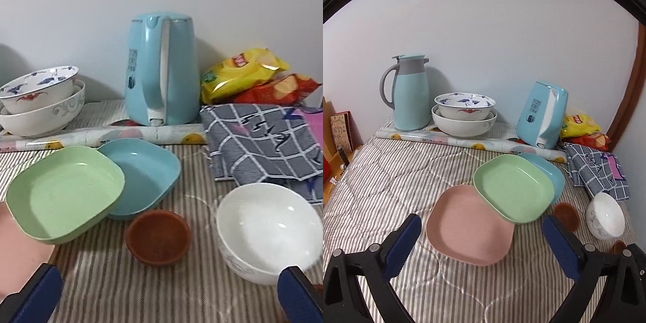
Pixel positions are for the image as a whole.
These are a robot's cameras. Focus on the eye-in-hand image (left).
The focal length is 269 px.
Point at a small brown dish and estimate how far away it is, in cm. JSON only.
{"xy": [159, 235], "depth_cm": 31.7}
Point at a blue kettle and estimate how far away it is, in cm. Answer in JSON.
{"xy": [159, 69], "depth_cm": 36.0}
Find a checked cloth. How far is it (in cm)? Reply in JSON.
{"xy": [286, 147], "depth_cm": 39.0}
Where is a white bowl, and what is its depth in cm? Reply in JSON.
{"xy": [269, 230], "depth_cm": 30.5}
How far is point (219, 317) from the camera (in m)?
0.258
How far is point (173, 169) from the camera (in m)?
0.386
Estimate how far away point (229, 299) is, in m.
0.270
